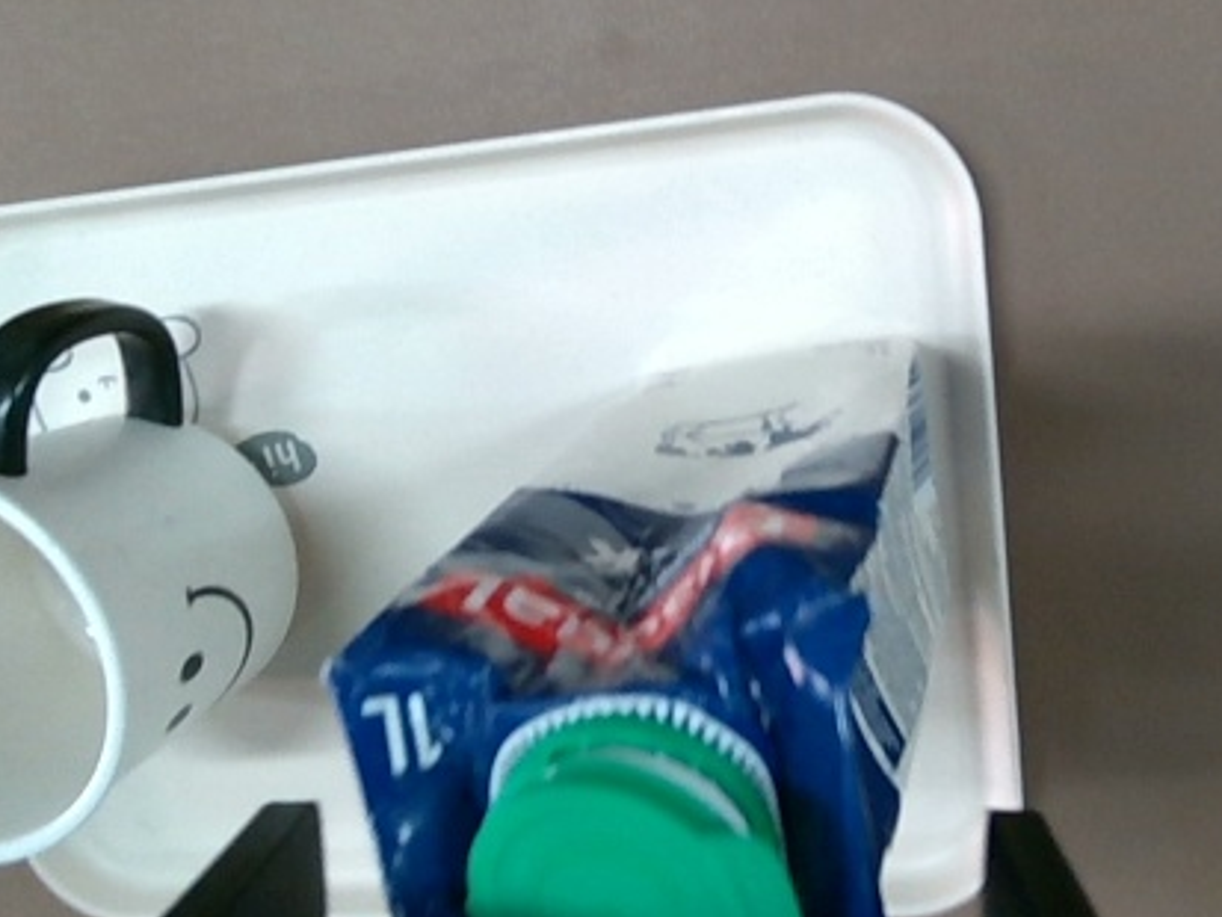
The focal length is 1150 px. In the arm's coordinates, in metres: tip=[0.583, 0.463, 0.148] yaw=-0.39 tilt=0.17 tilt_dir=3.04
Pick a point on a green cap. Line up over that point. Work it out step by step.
Green cap: at (631, 891)
Where the gripper would land: (665, 841)
Offset right in the picture: about 0.009 m (measured in the arm's xy plane; from this camera angle, the point appears left of the landing spot)
Offset up in the picture: about 0.023 m (measured in the arm's xy plane; from this camera angle, the point appears below the landing spot)
Picture right, in the arm's axes = (cos(yaw), sin(yaw)) = (cos(-0.39), sin(-0.39)) = (0.925, -0.380)
Picture up, in the arm's axes = (-sin(yaw), cos(yaw)) = (0.380, 0.925)
Move = offset right * picture right + offset up * picture up = 0.009 * (0.925, -0.380) + 0.023 * (0.380, 0.925) = (0.017, 0.018) m
Target = tip + move = (0.583, 0.463) + (0.017, 0.018) = (0.600, 0.481) m
Length of the move = sqrt(0.017^2 + 0.018^2) = 0.025 m
Lined up before moving (within 0.02 m)? 0.025 >= 0.02, so no
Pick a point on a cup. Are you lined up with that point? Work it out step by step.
Cup: at (39, 604)
Where the gripper would land: (665, 841)
Offset right in the picture: about -0.204 m
Offset up in the picture: about -0.012 m (measured in the arm's xy plane; from this camera angle, the point appears above the landing spot)
Picture right, in the arm's axes = (cos(yaw), sin(yaw)) = (cos(-0.39), sin(-0.39)) = (0.925, -0.380)
Picture up, in the arm's axes = (-sin(yaw), cos(yaw)) = (0.380, 0.925)
Move = offset right * picture right + offset up * picture up = -0.204 * (0.925, -0.380) + (-0.012) * (0.380, 0.925) = (-0.193, 0.066) m
Target = tip + move = (0.583, 0.463) + (-0.193, 0.066) = (0.390, 0.529) m
Length of the move = sqrt((-0.193)^2 + 0.066^2) = 0.204 m
Lined up (within 0.02 m)? 0.204 >= 0.02, so no
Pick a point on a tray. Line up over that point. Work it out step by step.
Tray: at (395, 323)
Where the gripper would land: (665, 841)
Offset right in the picture: about -0.106 m
Offset up in the picture: about 0.063 m
Picture right, in the arm's axes = (cos(yaw), sin(yaw)) = (cos(-0.39), sin(-0.39)) = (0.925, -0.380)
Picture up, in the arm's axes = (-sin(yaw), cos(yaw)) = (0.380, 0.925)
Move = offset right * picture right + offset up * picture up = -0.106 * (0.925, -0.380) + 0.063 * (0.380, 0.925) = (-0.074, 0.099) m
Target = tip + move = (0.583, 0.463) + (-0.074, 0.099) = (0.509, 0.562) m
Length of the move = sqrt((-0.074)^2 + 0.099^2) = 0.124 m
Lined up before moving (within 0.02 m)? 0.124 >= 0.02, so no
